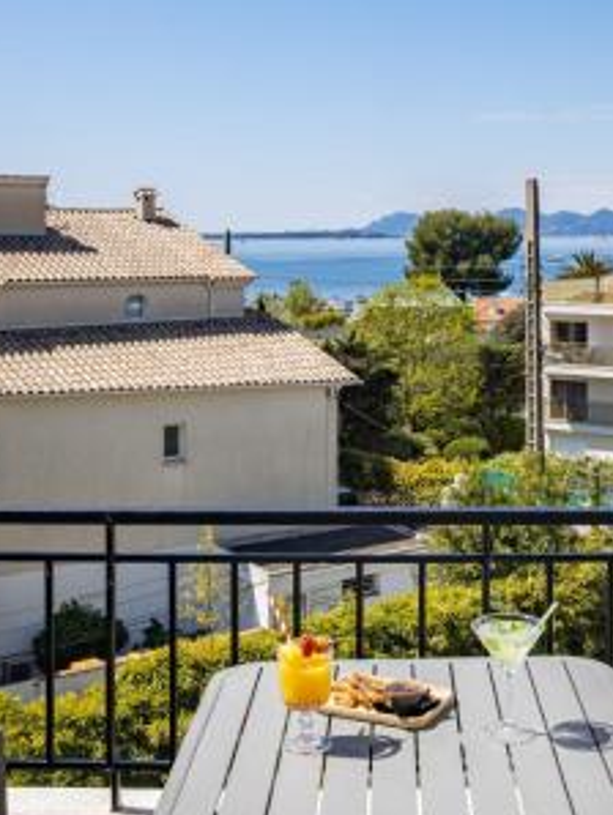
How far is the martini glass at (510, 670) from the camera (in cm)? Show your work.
Edges: (513, 612), (527, 741)
Real size ≈ 25.1 cm
Size in pixels = sqrt((527 - 513)^2 + (741 - 612)^2) = 130 px
Focal length ≈ 1160 px
Distance from the camera = focal length * real size / size in pixels = 1160 * 25.1 / 130 = 224.0 cm
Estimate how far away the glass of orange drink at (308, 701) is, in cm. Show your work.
Edges: (305, 634), (305, 753)
Real size ≈ 22.4 cm
Size in pixels = 753 - 634 = 119 px
Distance from the camera = focal length * real size / size in pixels = 1160 * 22.4 / 119 = 218.4 cm
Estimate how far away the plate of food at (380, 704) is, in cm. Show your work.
Edges: (330, 690), (450, 711)
Real size ≈ 23.1 cm
Size in pixels = sqrt((450 - 330)^2 + (711 - 690)^2) = 122 px
Distance from the camera = focal length * real size / size in pixels = 1160 * 23.1 / 122 = 219.6 cm
